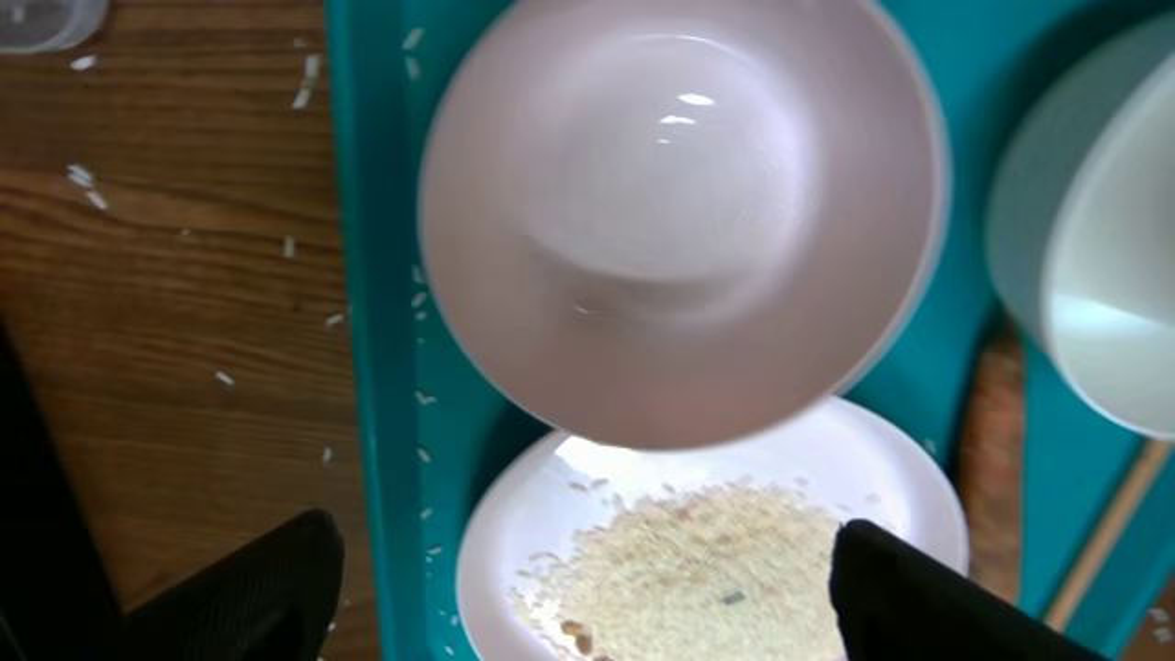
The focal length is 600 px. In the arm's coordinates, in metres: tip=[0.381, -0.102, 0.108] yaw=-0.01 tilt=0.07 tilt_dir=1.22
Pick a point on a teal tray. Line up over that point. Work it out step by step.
Teal tray: at (997, 46)
Going straight down, the gripper lands at: (580, 317)
Error right in the picture ≈ 0.117 m
Error up in the picture ≈ 0.079 m
Picture right, in the arm's axes = (cos(yaw), sin(yaw)) = (cos(-0.01), sin(-0.01)) = (1.000, -0.010)
Picture up, in the arm's axes = (-sin(yaw), cos(yaw)) = (0.010, 1.000)
Move = error right · picture right + error up · picture up = 0.117 · (1.000, -0.010) + 0.079 · (0.010, 1.000) = (0.118, 0.078) m
Target = tip + move = (0.381, -0.102) + (0.118, 0.078) = (0.499, -0.024) m
Distance to move = √(0.118² + 0.078²) = 0.141 m
Already lined up (within 0.02 m)? 0.141 ≥ 0.02, so no
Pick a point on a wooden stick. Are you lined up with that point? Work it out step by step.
Wooden stick: at (1095, 560)
Going straight down, the gripper lands at: (580, 317)
Error right in the picture ≈ 0.210 m
Error up in the picture ≈ -0.108 m
Picture right, in the arm's axes = (cos(yaw), sin(yaw)) = (cos(-0.01), sin(-0.01)) = (1.000, -0.010)
Picture up, in the arm's axes = (-sin(yaw), cos(yaw)) = (0.010, 1.000)
Move = error right · picture right + error up · picture up = 0.210 · (1.000, -0.010) + (-0.108) · (0.010, 1.000) = (0.209, -0.110) m
Target = tip + move = (0.381, -0.102) + (0.209, -0.110) = (0.590, -0.212) m
Distance to move = √(0.209² + (-0.110)²) = 0.236 m
Lined up (within 0.02 m)? 0.236 ≥ 0.02, so no
